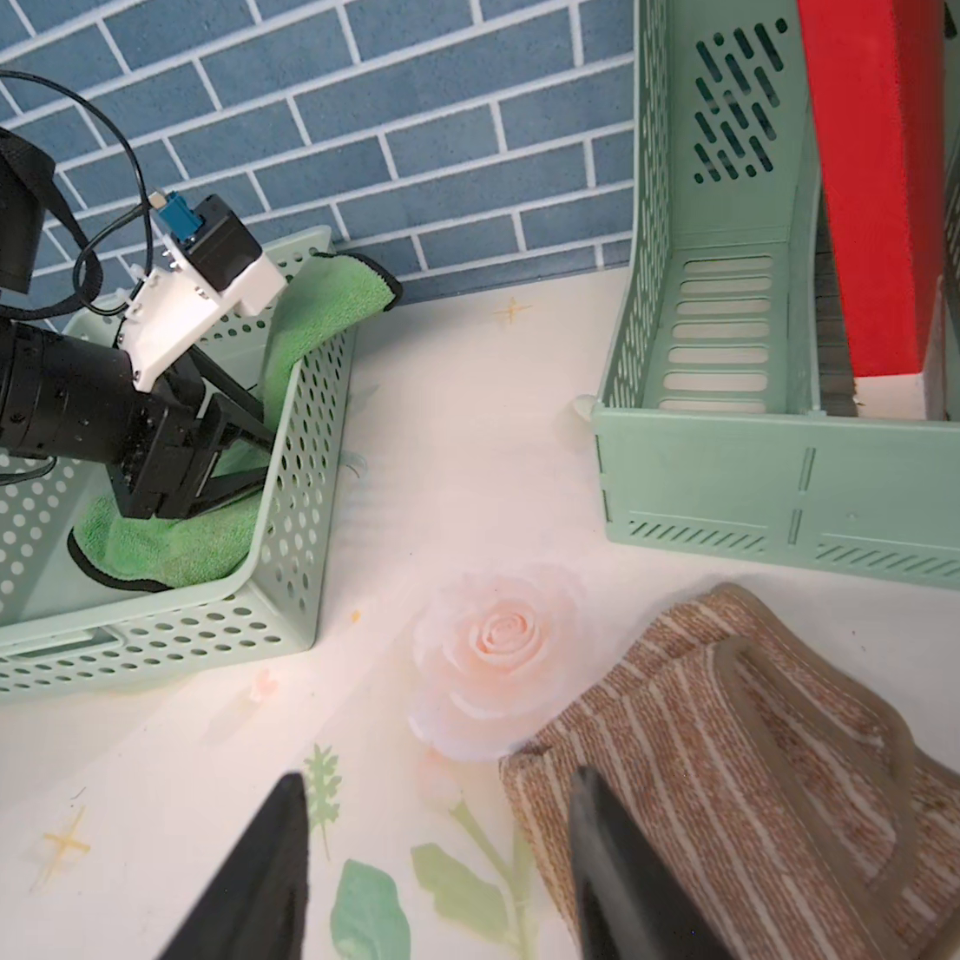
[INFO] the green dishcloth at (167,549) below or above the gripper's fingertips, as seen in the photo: above
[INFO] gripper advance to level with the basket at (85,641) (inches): 6.3
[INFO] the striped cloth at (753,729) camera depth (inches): 8.4
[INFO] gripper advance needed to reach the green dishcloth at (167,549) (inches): 10.2
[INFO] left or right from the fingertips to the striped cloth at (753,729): right
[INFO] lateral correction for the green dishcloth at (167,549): left
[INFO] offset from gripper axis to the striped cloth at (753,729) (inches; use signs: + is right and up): (4.7, -3.6)
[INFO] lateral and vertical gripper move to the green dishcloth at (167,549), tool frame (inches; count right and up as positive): (-6.8, -5.5)
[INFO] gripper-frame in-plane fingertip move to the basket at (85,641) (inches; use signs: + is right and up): (-6.7, -4.8)
